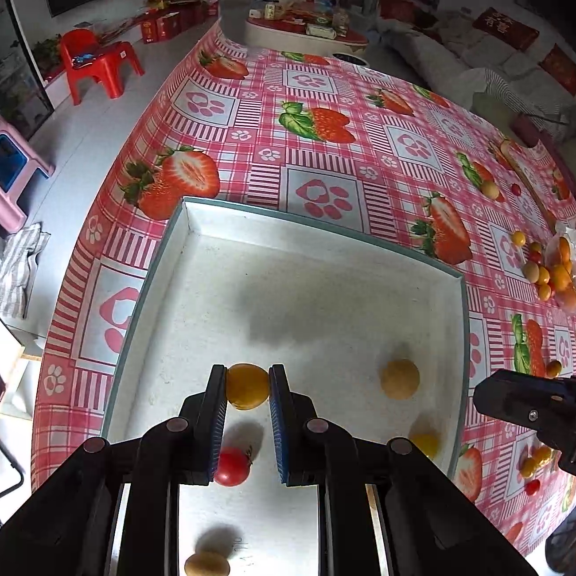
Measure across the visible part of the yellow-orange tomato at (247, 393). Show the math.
Real size ≈ 2.1 cm
Endpoints: (247, 363), (247, 410)
Size in the image = 410 − 363 = 47 px
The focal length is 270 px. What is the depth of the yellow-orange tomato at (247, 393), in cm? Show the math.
Depth = focal length × real size ÷ size in the image = 270 × 2.1 ÷ 47 = 12.1 cm
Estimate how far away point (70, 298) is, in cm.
13.4
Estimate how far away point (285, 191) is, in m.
0.213
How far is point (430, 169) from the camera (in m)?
0.236
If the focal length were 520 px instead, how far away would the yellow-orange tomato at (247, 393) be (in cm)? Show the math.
Depth = focal length × real size ÷ size in the image = 520 × 2.1 ÷ 47 = 23.2 cm
